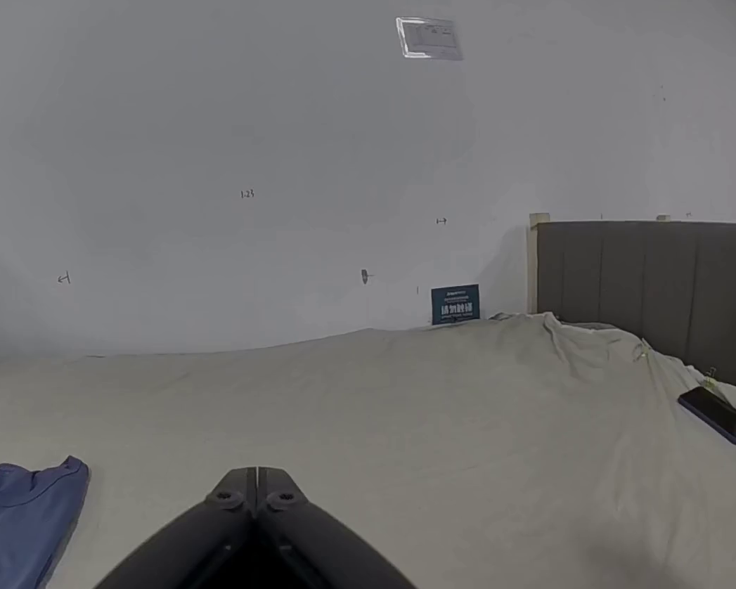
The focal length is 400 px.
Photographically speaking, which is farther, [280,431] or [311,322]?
[311,322]

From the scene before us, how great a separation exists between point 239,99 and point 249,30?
0.25 meters

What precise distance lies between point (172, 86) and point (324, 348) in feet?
3.05

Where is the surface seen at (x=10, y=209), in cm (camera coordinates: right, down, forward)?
(-117.0, -30.3, 93.0)

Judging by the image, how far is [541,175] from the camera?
135.7cm

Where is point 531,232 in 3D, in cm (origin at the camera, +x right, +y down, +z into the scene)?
(56.7, -20.3, 130.8)

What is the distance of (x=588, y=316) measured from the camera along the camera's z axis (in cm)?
102.9

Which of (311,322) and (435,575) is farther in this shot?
(311,322)

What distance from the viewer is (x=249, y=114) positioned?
110.0cm

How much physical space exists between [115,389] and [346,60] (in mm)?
1171

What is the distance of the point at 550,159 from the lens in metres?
1.36

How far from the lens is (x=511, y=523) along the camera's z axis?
39.0 cm

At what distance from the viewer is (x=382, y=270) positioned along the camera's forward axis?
126.0 centimetres

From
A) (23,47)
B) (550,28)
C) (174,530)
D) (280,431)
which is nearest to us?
(174,530)

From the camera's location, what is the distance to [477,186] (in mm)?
1302

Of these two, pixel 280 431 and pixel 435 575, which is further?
pixel 280 431

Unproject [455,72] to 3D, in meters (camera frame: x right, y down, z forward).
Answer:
(0.342, -0.747, 1.238)

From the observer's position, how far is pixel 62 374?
2.658ft

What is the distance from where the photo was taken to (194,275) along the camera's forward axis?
3.686ft

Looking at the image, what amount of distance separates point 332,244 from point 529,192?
0.74 metres

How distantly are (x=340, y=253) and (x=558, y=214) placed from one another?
2.746 ft

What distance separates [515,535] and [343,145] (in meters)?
1.10

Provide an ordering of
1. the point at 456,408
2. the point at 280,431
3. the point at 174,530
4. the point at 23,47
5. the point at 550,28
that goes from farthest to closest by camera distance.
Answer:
1. the point at 550,28
2. the point at 23,47
3. the point at 456,408
4. the point at 280,431
5. the point at 174,530
